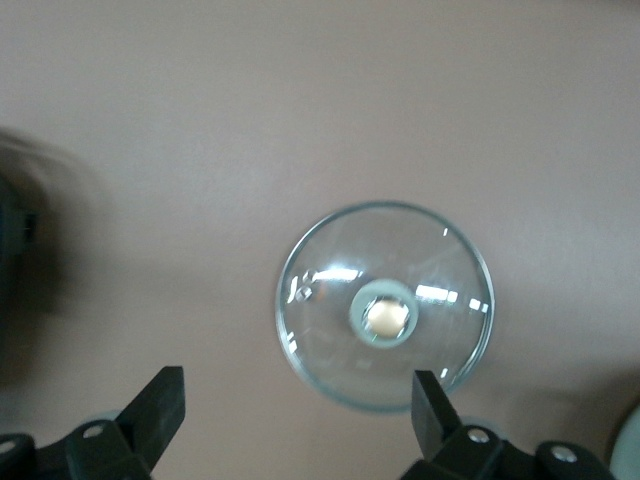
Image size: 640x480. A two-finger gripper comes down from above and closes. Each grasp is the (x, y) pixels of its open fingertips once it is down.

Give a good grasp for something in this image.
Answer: [[345, 327], [421, 294]]

